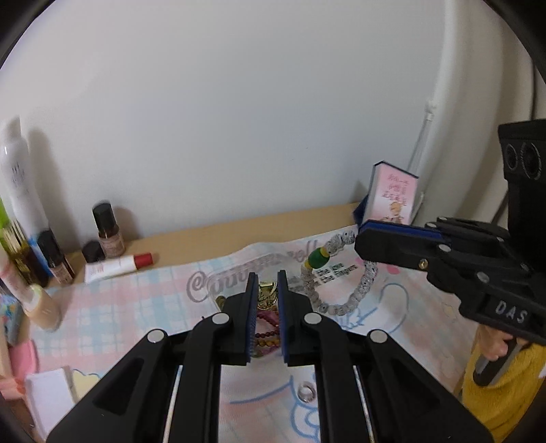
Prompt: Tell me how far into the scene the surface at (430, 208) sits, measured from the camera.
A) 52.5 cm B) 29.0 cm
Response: A

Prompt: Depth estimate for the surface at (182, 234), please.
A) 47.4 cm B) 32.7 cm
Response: B

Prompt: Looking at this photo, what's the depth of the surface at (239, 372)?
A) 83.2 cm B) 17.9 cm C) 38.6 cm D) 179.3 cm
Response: B

